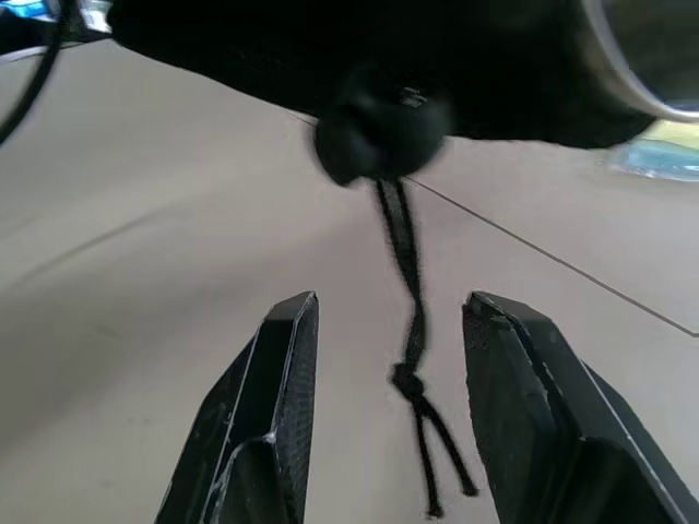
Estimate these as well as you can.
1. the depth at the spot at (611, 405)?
6.1 centimeters
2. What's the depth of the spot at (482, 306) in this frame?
8.8 centimeters
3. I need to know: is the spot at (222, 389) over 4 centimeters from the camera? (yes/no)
yes
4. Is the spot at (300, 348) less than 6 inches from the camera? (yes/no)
yes
